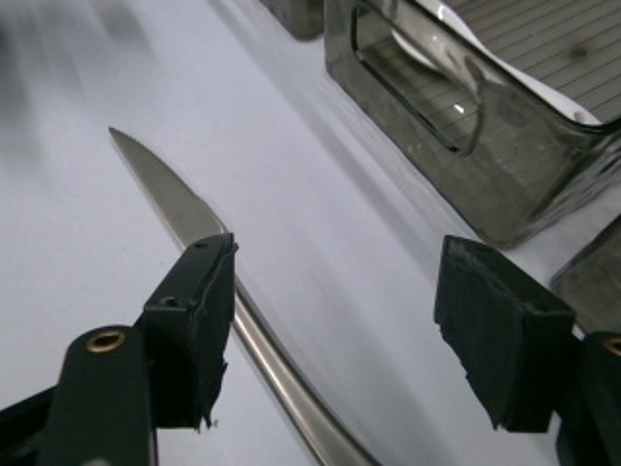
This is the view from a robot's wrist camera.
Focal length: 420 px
Of the point at <618, 200> and the point at <563, 183>, the lower depth value goes to the point at <563, 183>.
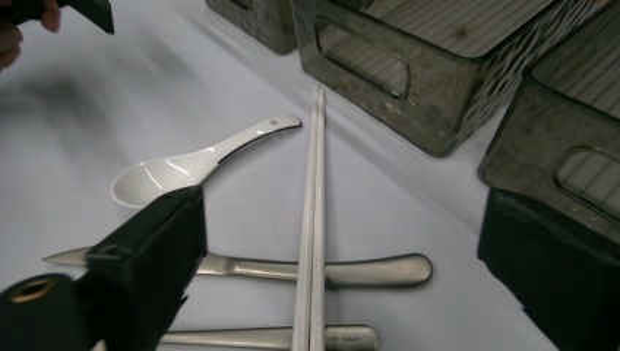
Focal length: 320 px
Of the point at <490, 22> and the point at <499, 114>, the lower depth value goes to the point at <499, 114>.
